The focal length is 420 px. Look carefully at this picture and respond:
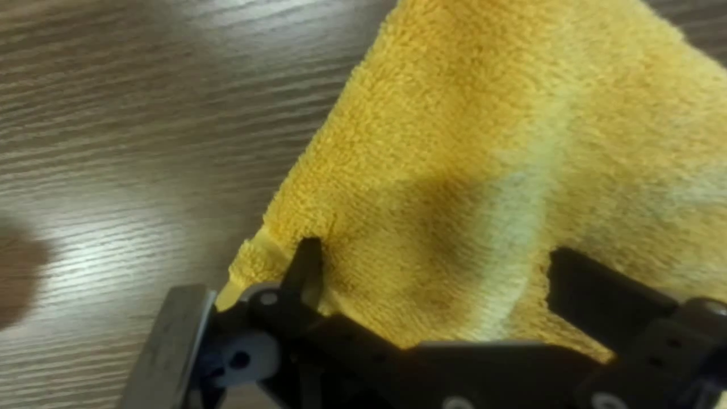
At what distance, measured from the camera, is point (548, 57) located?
132 mm

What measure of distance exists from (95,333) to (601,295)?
0.204 m

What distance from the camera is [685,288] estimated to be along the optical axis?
0.464ft

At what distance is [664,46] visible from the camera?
13.0 centimetres

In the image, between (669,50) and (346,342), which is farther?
(669,50)

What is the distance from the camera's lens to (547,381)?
0.277ft

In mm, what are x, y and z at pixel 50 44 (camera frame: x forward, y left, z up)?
(158, 118, 61)

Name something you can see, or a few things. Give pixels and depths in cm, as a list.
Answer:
- towel (454, 113): 14.0 cm
- table (142, 141): 16.2 cm

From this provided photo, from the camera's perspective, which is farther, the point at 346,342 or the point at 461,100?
the point at 461,100

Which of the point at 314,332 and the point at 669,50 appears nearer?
the point at 314,332

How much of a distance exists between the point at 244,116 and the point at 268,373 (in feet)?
0.298

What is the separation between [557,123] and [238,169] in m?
0.115

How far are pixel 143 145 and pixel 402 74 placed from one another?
10.4 centimetres

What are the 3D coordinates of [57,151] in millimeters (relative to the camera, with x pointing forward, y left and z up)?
(168, 124, 22)

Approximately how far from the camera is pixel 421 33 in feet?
0.449

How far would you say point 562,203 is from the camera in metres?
0.144

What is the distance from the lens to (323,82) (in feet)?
0.488

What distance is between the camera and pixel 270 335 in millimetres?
111
